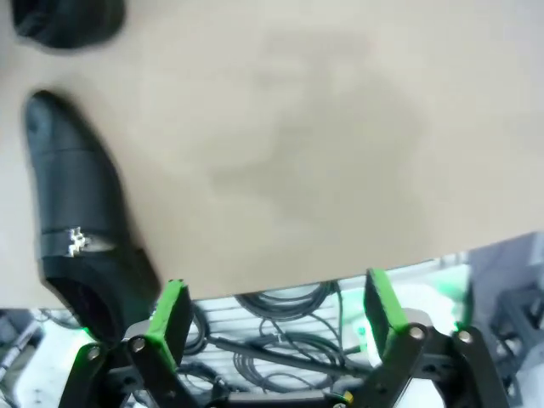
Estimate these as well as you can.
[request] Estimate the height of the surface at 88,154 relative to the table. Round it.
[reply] 2 cm
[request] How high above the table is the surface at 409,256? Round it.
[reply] 0 cm
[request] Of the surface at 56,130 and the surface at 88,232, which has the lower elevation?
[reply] The surface at 56,130
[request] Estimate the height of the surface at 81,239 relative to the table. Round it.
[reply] 7 cm
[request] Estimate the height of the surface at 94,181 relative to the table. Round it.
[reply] 3 cm
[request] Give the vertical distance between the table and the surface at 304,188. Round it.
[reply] 0 cm
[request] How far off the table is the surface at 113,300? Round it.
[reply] 7 cm
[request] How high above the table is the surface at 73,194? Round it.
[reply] 5 cm
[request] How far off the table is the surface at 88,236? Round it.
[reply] 6 cm
